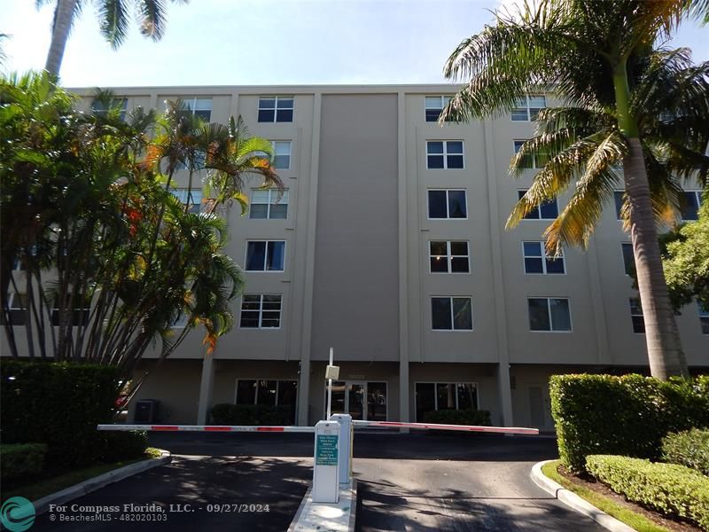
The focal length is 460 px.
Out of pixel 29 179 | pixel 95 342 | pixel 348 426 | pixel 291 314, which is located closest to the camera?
pixel 348 426

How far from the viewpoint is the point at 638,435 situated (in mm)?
8336

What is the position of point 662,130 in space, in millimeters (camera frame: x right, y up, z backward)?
(7843, 3442, -11641)

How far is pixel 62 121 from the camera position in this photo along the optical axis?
10289mm

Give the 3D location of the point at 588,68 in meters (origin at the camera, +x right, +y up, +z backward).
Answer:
(5.86, 4.93, -11.43)

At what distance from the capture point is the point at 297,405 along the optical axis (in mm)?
20484

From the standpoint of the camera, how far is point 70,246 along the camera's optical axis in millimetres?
10672

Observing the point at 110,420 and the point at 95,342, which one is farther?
the point at 95,342

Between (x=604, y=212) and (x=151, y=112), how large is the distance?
64.9 feet

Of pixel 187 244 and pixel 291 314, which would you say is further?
pixel 291 314

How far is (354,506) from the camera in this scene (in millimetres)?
6703

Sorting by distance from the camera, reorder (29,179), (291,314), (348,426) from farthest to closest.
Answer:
(291,314) > (29,179) > (348,426)

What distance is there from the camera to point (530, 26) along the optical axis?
10.4 metres

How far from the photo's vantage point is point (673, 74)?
10.5 m

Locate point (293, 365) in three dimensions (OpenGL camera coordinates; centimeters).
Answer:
(-290, -476, -2181)

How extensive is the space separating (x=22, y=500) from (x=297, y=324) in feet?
46.7

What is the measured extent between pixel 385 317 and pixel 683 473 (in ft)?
48.0

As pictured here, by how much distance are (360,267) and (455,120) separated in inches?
425

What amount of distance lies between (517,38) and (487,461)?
34.8ft

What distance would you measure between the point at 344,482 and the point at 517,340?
14.7m

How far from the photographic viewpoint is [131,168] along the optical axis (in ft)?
38.7

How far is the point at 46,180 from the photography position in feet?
31.8

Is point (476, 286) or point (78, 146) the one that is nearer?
point (78, 146)
